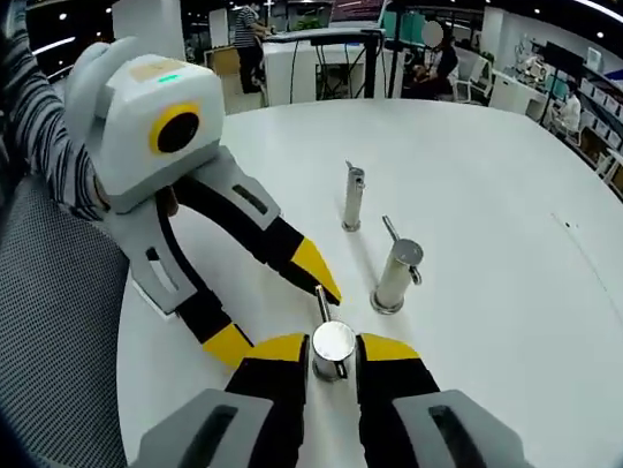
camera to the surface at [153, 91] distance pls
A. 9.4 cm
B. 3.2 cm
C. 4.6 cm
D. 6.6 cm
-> D. 6.6 cm
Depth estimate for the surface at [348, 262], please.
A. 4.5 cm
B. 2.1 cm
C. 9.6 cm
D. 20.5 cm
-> D. 20.5 cm
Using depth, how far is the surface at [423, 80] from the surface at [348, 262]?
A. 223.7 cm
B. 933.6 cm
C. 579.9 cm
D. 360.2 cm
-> A. 223.7 cm
